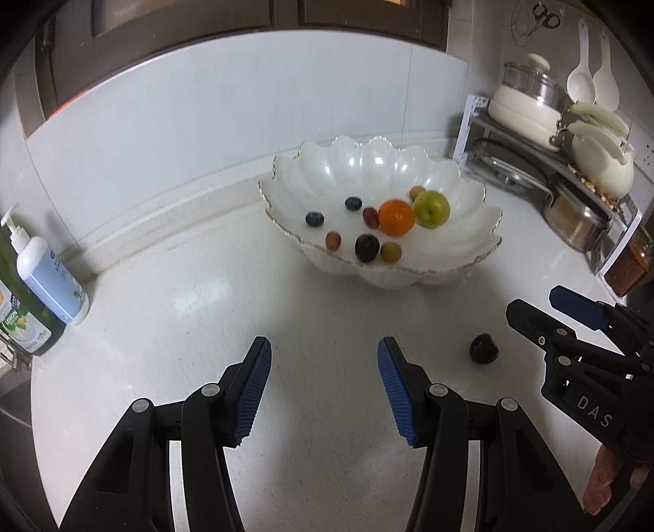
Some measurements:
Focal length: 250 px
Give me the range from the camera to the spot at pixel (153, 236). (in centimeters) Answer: 29.8cm.
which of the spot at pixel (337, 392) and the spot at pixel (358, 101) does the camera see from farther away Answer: The spot at pixel (358, 101).
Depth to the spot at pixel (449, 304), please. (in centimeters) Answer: 24.0cm.
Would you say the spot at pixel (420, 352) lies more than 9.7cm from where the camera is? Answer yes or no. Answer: Yes.
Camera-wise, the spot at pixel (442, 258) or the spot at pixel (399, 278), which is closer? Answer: The spot at pixel (399, 278).
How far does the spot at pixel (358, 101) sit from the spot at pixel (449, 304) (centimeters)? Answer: 32.6cm.
